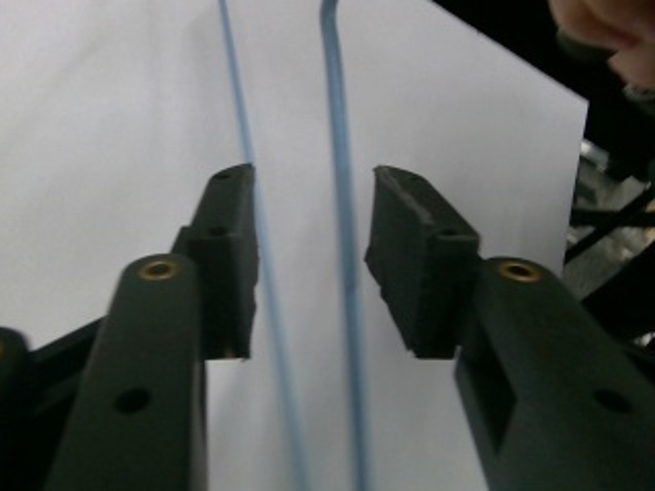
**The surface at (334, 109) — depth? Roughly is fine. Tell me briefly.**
Somewhere near 12 inches.

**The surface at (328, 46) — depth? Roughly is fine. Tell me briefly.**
Somewhere near 13 inches.

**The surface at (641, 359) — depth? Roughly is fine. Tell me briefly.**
Somewhere near 3 inches.

